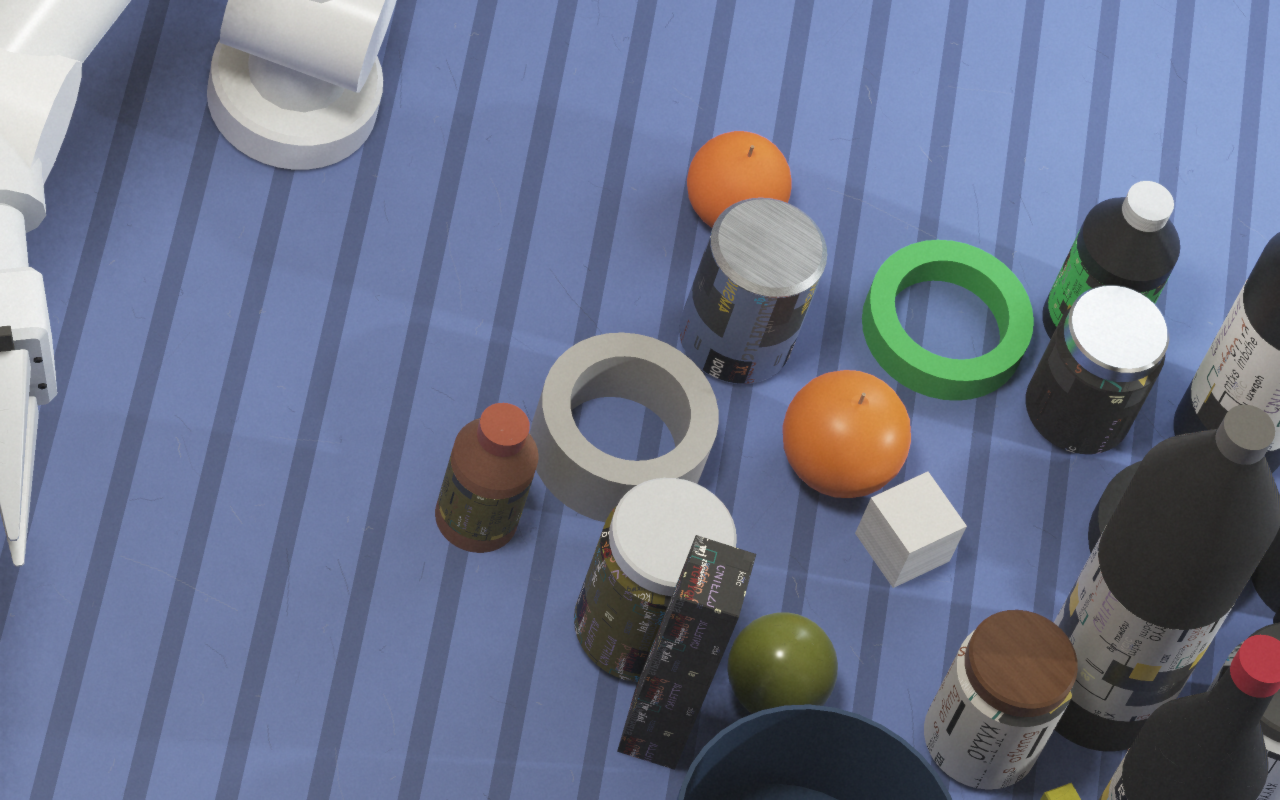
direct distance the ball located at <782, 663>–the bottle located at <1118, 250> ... 0.36 m
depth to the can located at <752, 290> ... 2.71 m
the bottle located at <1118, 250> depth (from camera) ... 2.77 m
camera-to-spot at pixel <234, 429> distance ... 2.71 m
